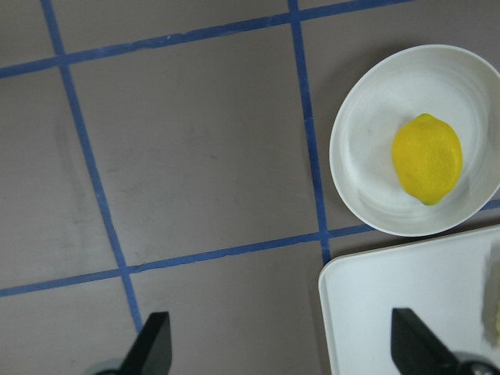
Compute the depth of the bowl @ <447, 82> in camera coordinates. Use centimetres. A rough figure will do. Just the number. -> 38
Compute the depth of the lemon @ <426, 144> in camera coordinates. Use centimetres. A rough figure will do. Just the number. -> 35
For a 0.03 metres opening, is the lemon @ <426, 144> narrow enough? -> no
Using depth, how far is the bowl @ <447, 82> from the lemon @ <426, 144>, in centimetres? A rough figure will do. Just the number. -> 9
